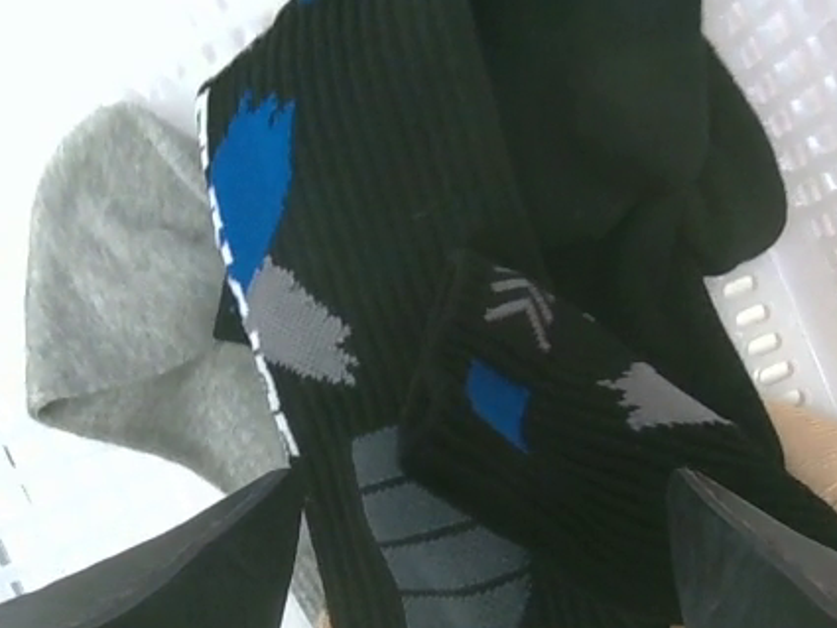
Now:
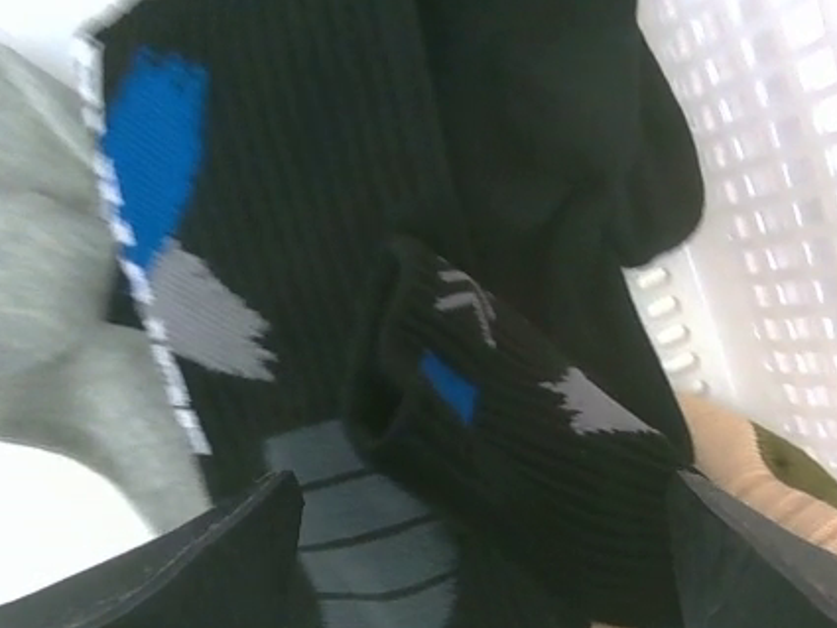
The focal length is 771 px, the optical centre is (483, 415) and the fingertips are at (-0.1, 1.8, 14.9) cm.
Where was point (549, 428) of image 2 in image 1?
[604, 425]
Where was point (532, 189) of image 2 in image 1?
[600, 198]
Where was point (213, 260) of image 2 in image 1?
[304, 275]
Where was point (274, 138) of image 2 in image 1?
[354, 160]
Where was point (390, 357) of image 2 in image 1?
[430, 366]
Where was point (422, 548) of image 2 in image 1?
[494, 544]
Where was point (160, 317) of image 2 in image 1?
[256, 328]
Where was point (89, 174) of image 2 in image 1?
[206, 210]
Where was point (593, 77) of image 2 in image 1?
[658, 87]
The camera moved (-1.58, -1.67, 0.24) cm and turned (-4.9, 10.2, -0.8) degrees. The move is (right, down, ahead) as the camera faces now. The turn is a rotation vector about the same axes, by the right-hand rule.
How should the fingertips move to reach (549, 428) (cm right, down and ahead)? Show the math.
Same point in image 1: (604, 425)
Lens distortion: small
With the camera's turn undone = (604, 425) rotated by (4.9, -10.2, 0.8) degrees = (466, 360)
Shift in x = 466 - 549 = -83 px
Pixels from centre = 466 - 483 = -17 px
Depth = (focal length · move right - pixels from centre · move ahead) / shift = (771 · (-1.58) - (-17) · 0.24) / (-83) = (-1218.18 - (-4.08)) / (-83) = -1214.1 / (-83) = 14.6 cm
Right of the camera = (x - centre x) · depth / focal length = (549 - 483) · 14.6 / 771 = 1.2 cm
Down from the camera = (y - centre y) · depth / focal length = (428 - 415) · 14.6 / 771 = 0.2 cm
From the fingertips = (right, down, depth) - fingertips = (1.2, 0.2, 14.6) - (-0.1, 1.8, 14.9) = (1.3, -1.6, -0.3) cm
Between the fingers? maybe
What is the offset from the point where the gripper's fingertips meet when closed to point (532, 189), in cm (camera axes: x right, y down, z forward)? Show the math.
Same point in image 1: (600, 198)
Lens distortion: small
With the camera's turn undone = (600, 198) rotated by (4.9, -10.2, 0.8) degrees = (467, 128)
Shift in x = 467 - 532 = -65 px
Pixels from centre = 467 - 483 = -16 px
Depth = (focal length · move right - pixels from centre · move ahead) / shift = (771 · (-1.58) - (-16) · 0.24) / (-65) = (-1218.18 - (-3.84)) / (-65) = -1214.34 / (-65) = 18.7 cm
Right of the camera = (x - centre x) · depth / focal length = (532 - 483) · 18.7 / 771 = 1.2 cm
Down from the camera = (y - centre y) · depth / focal length = (189 - 415) · 18.7 / 771 = -5.5 cm
From the fingertips = (right, down, depth) - fingertips = (1.2, -5.5, 18.7) - (-0.1, 1.8, 14.9) = (1.3, -7.3, 3.8) cm
Between the fingers? no
